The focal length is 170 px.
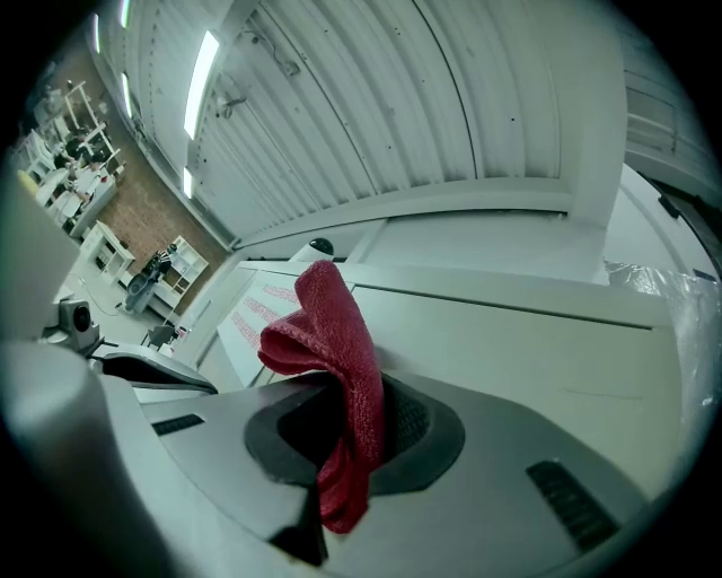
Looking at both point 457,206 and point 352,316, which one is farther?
point 457,206

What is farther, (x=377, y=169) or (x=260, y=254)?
(x=260, y=254)

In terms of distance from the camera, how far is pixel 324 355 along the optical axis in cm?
7.5

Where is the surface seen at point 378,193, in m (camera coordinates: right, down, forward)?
(0.139, -0.723, 1.250)

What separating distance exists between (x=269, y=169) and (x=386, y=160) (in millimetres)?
1364

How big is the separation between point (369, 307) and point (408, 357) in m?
0.057

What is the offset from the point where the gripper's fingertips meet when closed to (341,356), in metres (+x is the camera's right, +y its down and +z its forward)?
(-0.002, -0.020, -0.033)

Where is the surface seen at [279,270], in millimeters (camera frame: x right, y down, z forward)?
(-154, -27, 301)

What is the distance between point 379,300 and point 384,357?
0.051 metres

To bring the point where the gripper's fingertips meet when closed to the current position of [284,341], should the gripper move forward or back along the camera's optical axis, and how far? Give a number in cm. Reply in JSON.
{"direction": "back", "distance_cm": 2.1}

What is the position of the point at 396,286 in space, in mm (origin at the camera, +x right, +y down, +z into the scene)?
(32, 1, 150)

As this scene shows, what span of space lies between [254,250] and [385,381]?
12.637 ft

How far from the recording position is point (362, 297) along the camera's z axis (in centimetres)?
16.1

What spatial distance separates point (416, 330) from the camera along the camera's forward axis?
11.6 cm

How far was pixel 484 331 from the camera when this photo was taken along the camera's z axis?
92mm

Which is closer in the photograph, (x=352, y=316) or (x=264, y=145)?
(x=352, y=316)

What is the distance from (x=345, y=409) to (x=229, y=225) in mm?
5120

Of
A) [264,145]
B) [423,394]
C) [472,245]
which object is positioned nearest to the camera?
[423,394]

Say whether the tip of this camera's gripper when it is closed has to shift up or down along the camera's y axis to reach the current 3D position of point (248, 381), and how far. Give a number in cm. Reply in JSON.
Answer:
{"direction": "down", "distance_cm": 5.3}

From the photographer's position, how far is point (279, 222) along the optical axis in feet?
7.742

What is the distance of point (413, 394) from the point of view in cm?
6.4

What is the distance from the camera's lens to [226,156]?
61.70 inches

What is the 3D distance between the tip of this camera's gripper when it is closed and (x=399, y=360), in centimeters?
3.3

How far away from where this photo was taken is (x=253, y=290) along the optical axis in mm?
300

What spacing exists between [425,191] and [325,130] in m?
0.848

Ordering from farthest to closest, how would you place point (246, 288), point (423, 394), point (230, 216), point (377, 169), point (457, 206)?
point (230, 216) → point (377, 169) → point (457, 206) → point (246, 288) → point (423, 394)

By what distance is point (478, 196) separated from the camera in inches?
29.03
